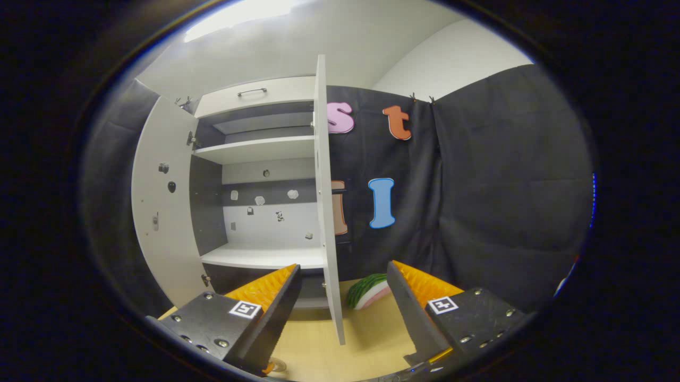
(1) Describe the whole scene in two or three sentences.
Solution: A fisheye view shows a white cabinet with its doors open, standing beside black fabric with colourful letter shapes on it. Two gripper fingers with orange parts reach in from the bottom of the view. A green, white and pink object lies on the light wood-coloured floor near the cabinet door.
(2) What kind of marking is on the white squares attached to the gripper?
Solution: Each square has a black-and-white marker pattern that looks like a fiducial tag.
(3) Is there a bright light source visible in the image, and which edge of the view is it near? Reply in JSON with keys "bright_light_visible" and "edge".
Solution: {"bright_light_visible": true, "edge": "top"}
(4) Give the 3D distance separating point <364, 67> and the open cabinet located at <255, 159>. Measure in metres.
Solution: 2.297 metres
